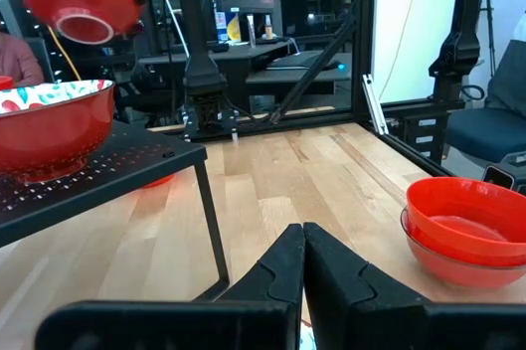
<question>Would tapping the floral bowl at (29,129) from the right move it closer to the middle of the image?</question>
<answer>no</answer>
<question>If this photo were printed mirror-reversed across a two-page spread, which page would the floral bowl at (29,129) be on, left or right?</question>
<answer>right</answer>
